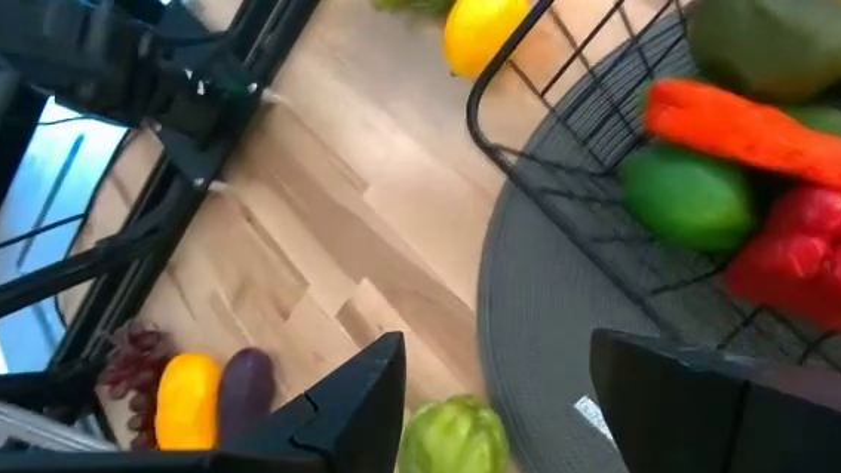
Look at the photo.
Suppose the picture is reflected across a vertical line. Would the lemon at (484, 21) then sit to the left or right of the carrot at (699, 116)? Right.
A rangefinder aimed at the dark purple eggplant at (246, 387) accidentally measured the carrot at (699, 116) instead. Is the resulting reading for the dark purple eggplant at (246, 387) too high or too low? Too low.
If the robot finishes with the dark purple eggplant at (246, 387) and moves on to the carrot at (699, 116), is its sideways motion in the image to the right or left? Right.
Which sits closer to the frame's left border: the dark purple eggplant at (246, 387) or the lemon at (484, 21)? The dark purple eggplant.
